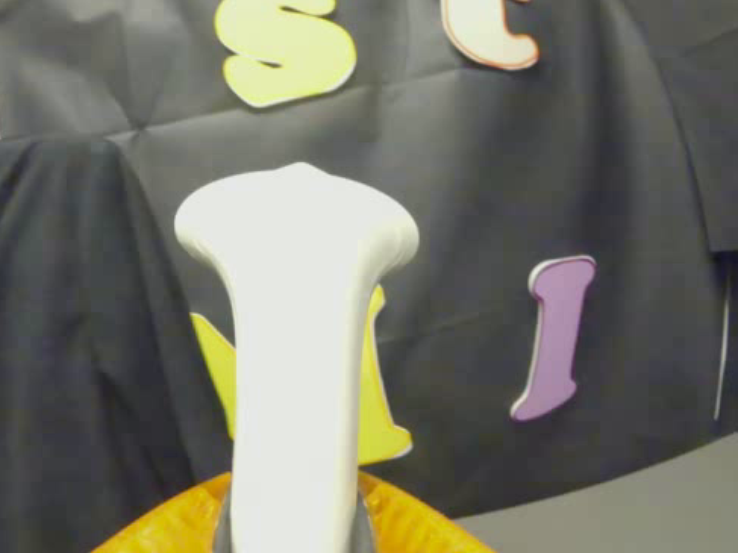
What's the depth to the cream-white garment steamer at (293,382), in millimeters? approx. 123 millimeters
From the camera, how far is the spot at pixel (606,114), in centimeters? approx. 68.4 centimeters
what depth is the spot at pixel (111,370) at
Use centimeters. approx. 24.9 centimeters
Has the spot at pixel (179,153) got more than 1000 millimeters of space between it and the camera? no
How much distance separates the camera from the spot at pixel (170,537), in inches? approx. 3.6 inches
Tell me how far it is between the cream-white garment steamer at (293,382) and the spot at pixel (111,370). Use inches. approx. 7.2 inches
